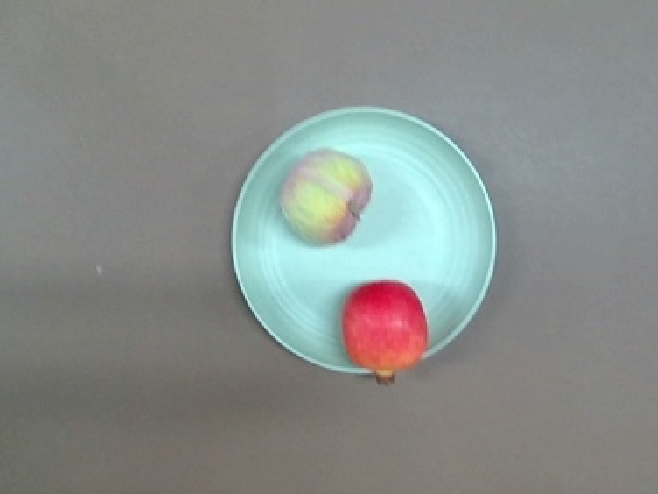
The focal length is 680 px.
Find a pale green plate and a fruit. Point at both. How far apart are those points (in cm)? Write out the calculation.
Pale green plate: at (424, 235), depth ≈ 59.8 cm
Fruit: at (382, 316), depth ≈ 54.3 cm
Gap in the image plane ≈ 8.0 cm
Depth gap = 59.8 − 54.3 = 5.5 cm
Straight-line distance = √(gap in the image plane² + depth gap²) = √(8.0² + 5.5²) = 9.7 cm
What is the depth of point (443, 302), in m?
0.600
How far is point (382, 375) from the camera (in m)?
0.601
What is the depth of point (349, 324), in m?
0.555
